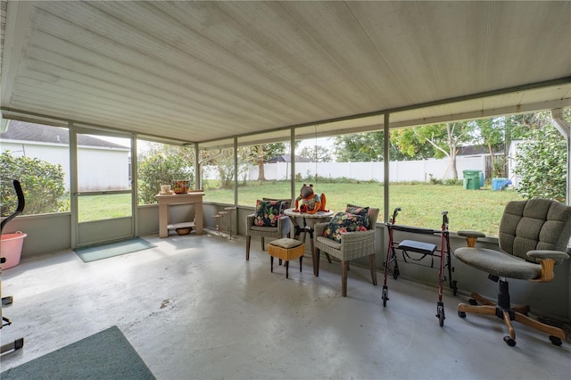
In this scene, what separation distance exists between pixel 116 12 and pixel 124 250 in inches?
152

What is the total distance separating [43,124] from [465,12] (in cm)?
556

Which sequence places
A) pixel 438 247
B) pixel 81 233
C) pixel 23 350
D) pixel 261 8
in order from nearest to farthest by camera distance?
1. pixel 261 8
2. pixel 23 350
3. pixel 438 247
4. pixel 81 233

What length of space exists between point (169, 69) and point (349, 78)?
1.69 meters

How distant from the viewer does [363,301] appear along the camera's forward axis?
2.40 meters

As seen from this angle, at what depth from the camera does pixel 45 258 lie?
3586 mm

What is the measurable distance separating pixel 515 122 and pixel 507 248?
2.23 meters

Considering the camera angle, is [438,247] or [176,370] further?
[438,247]

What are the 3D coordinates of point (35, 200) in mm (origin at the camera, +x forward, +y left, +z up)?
(3758, 4096, -168)

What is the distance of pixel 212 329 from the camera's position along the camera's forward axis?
1.92m

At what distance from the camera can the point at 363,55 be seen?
183 centimetres

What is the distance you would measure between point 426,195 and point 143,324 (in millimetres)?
4636

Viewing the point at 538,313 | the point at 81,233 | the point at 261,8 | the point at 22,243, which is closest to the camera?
the point at 261,8

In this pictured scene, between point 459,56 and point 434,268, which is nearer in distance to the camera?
point 459,56

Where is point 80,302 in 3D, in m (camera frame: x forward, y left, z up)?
(2.31, 2.06, -1.14)

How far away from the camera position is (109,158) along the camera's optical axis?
4574 millimetres

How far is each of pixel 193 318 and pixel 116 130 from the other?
422 centimetres

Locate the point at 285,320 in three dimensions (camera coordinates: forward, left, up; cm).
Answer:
(205, 0, -117)

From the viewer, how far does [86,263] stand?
11.1 ft

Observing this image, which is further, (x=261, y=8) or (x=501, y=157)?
(x=501, y=157)

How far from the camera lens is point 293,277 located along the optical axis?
298cm

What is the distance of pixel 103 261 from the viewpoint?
348cm

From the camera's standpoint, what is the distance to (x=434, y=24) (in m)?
1.45
